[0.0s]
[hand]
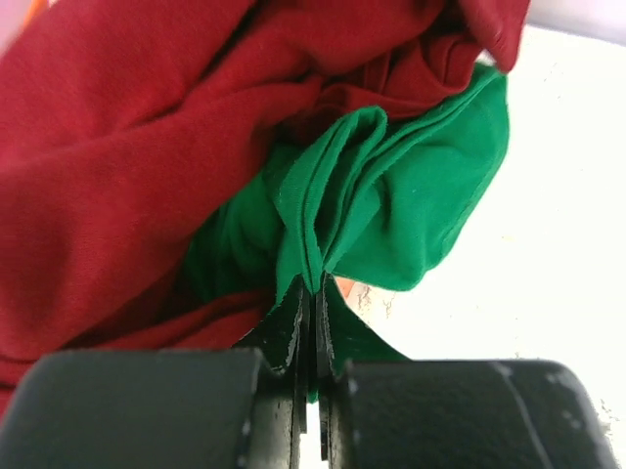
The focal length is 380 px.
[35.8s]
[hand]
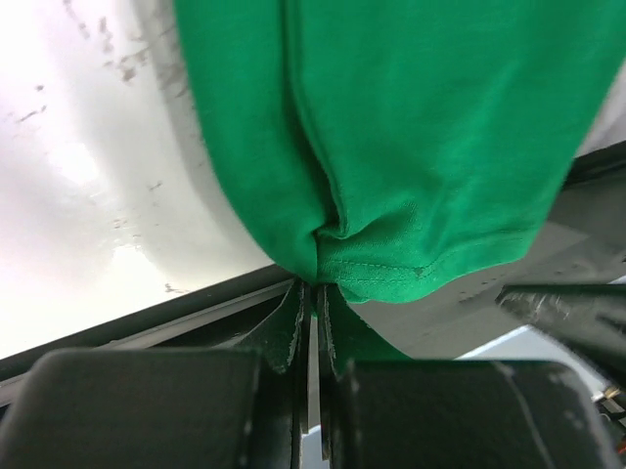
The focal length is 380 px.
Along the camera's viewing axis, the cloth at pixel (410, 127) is 129 millimetres out.
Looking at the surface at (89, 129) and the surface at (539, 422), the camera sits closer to the surface at (539, 422).
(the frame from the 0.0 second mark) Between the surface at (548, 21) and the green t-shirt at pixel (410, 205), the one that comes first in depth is the green t-shirt at pixel (410, 205).
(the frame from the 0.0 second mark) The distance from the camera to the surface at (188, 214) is 109 millimetres.
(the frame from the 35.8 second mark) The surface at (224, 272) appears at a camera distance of 140 millimetres.
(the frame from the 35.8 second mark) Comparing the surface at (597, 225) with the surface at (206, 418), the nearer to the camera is the surface at (206, 418).
